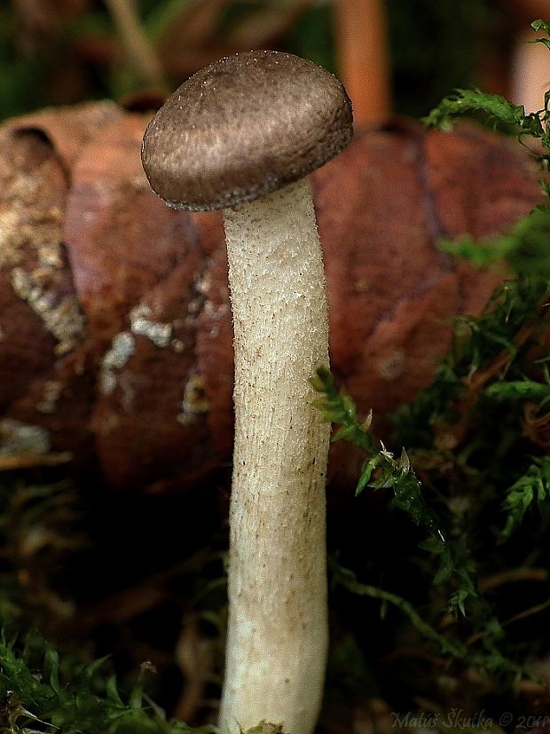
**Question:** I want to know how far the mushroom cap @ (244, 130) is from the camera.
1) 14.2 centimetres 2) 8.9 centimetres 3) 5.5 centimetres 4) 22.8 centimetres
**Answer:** 2

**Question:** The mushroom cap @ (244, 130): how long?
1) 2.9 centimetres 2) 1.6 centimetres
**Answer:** 2

